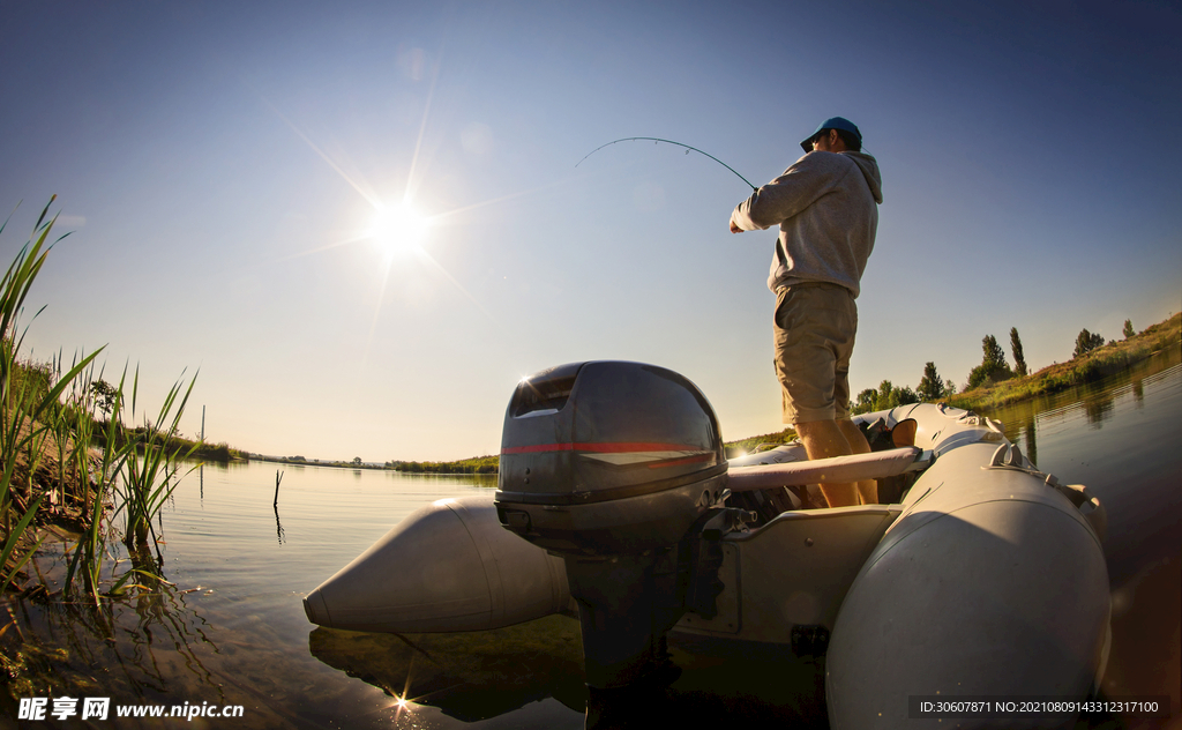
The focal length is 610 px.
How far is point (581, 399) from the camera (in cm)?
149.6
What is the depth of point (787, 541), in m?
1.514
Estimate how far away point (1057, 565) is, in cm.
106.6
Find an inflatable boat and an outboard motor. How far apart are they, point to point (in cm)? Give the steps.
Inflatable boat: pixel (758, 551), depth ≈ 153.5 cm
Outboard motor: pixel (619, 503), depth ≈ 143.6 cm
Offset across the image ≈ 38.7 cm
Depth offset = 153.5 − 143.6 = 9.9 cm
Straight-line distance = √(offset across the image² + depth offset²) = √(38.7² + 9.9²) = 39.9 cm
